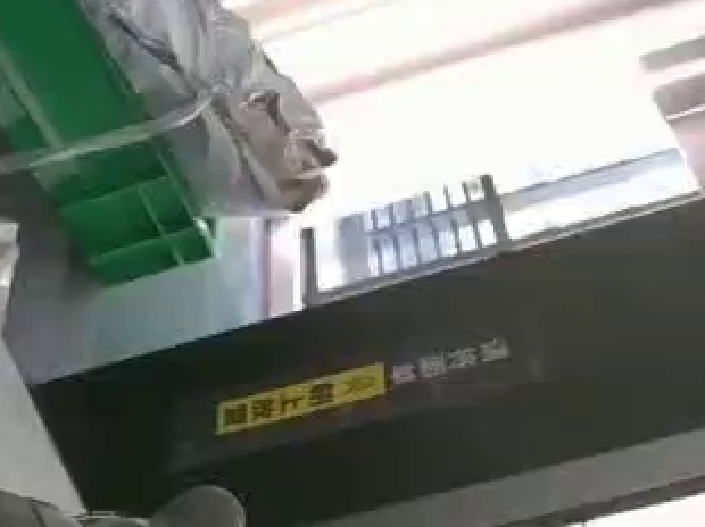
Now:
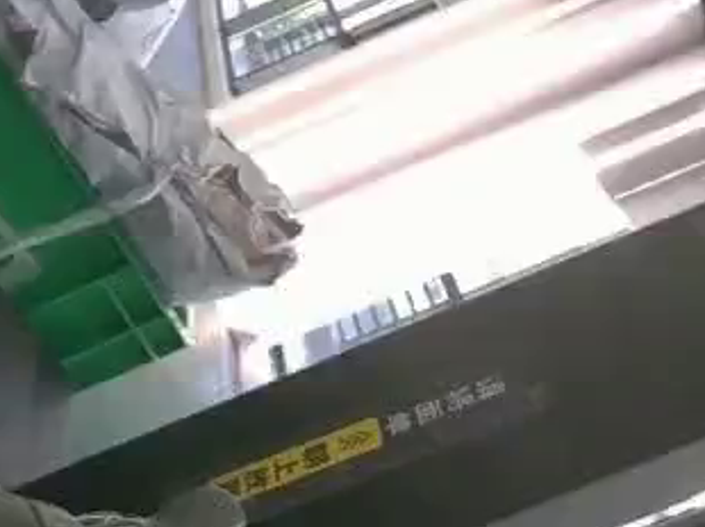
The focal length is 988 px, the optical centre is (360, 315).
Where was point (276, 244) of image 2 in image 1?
[309, 170]
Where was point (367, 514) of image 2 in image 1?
[364, 460]
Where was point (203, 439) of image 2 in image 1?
[216, 364]
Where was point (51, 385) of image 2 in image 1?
[81, 278]
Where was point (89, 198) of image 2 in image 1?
[131, 106]
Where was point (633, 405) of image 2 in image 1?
[629, 390]
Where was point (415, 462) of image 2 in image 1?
[415, 416]
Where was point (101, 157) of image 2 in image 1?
[146, 72]
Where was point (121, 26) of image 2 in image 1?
out of view
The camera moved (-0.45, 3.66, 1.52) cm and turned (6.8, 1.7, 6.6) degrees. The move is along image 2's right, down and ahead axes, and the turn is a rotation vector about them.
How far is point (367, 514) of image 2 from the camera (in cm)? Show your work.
Match in image 1: (364, 460)
Lens distortion: small
With the camera's turn undone = (364, 460) rotated by (-6.8, -1.7, -6.6) degrees = (358, 582)
Disparity in y = 582 − 514 = 68 px
Pixels from centre = 582 − 315 = 267 px
Depth = (focal length × move down − pixels from centre × move ahead) / disparity = (988 × 3.66 − 267 × 1.52) / 68 = (3616.08 − 405.84) / 68 = 3210.24 / 68 = 47.2 cm
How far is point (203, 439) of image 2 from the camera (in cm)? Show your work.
Match in image 1: (216, 364)
Lens distortion: small
With the camera's turn undone = (216, 364) rotated by (-6.8, -1.7, -6.6) degrees = (197, 501)
Disparity in y = 501 − 439 = 62 px
Pixels from centre = 501 − 315 = 186 px
Depth = (focal length × move down − pixels from centre × move ahead) / disparity = (988 × 3.66 − 186 × 1.52) / 62 = (3616.08 − 282.72) / 62 = 3333.36 / 62 = 53.8 cm
